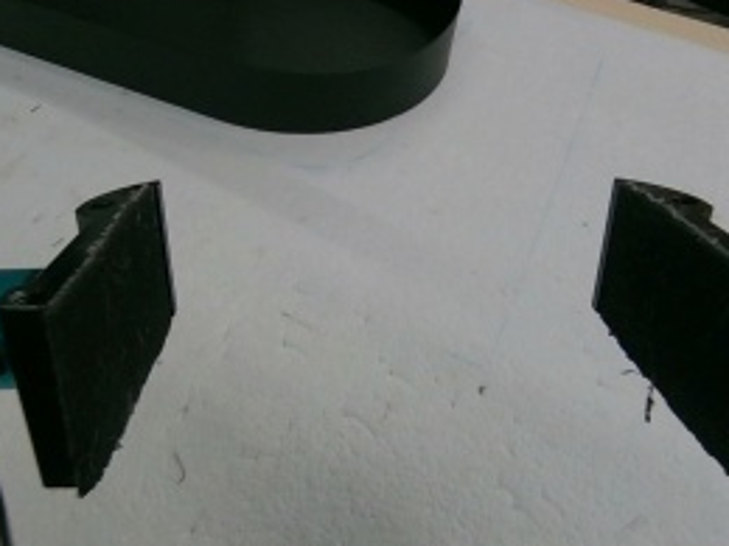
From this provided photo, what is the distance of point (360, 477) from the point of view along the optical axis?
0.165m

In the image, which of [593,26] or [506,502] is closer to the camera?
[506,502]

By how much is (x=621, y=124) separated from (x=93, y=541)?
26.2 centimetres

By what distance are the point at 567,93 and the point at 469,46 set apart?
56mm

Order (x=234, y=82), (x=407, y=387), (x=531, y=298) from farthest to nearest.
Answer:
(x=234, y=82) → (x=531, y=298) → (x=407, y=387)

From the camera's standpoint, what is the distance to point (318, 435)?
0.171 meters

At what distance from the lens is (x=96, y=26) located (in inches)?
9.58

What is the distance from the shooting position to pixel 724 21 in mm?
1722

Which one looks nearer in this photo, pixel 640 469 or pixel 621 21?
pixel 640 469

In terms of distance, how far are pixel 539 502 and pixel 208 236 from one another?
0.440 feet

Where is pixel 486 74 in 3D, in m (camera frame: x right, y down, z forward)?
(0.059, -0.097, 0.297)

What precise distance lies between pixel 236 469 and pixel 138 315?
3.25 inches

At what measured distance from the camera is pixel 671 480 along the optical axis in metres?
0.174

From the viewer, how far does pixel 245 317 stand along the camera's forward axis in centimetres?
19.3

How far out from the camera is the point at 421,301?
20.5cm

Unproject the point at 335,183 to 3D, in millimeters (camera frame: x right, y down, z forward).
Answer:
(-12, -35, 237)

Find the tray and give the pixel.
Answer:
[304, 91]

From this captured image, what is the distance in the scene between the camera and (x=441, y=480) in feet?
0.548
